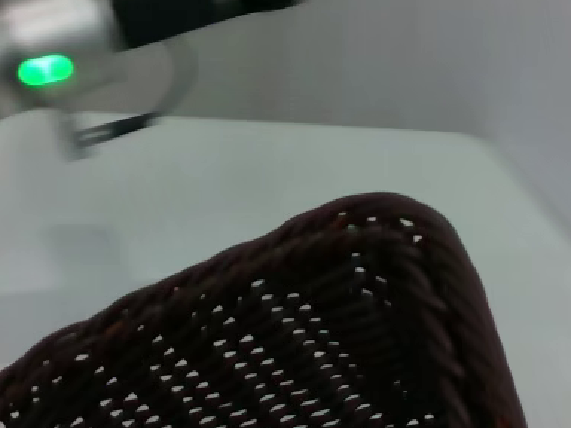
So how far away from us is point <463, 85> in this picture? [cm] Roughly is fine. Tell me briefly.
Somewhere near 84 cm.

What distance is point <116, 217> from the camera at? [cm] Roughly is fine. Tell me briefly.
About 65 cm from the camera.

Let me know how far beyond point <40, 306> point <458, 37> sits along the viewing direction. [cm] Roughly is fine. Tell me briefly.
About 26 cm further away.

